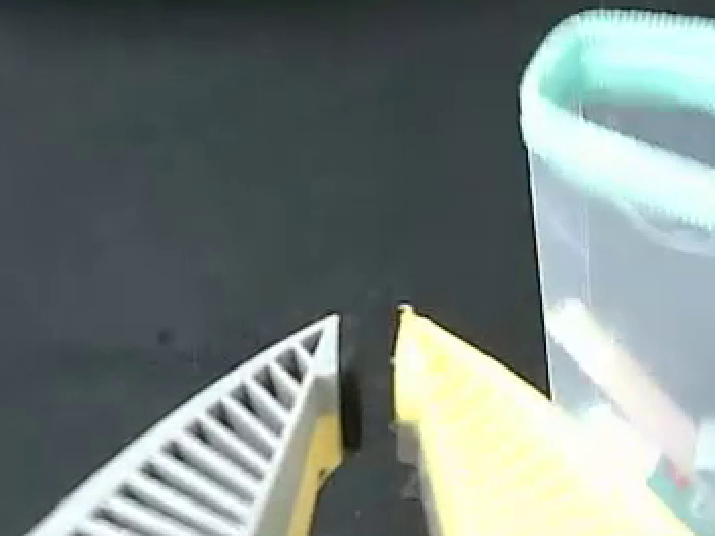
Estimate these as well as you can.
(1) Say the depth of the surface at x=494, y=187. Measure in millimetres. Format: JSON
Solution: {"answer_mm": 421}
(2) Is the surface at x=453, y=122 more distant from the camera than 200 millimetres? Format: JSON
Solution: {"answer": true}
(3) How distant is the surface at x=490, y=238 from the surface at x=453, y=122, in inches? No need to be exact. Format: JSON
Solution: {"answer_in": 3}
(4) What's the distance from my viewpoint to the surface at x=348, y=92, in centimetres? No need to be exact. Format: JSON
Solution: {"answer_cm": 47}
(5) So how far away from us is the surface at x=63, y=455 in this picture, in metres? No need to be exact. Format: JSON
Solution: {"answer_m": 0.40}
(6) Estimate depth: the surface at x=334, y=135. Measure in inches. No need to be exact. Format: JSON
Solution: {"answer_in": 18}
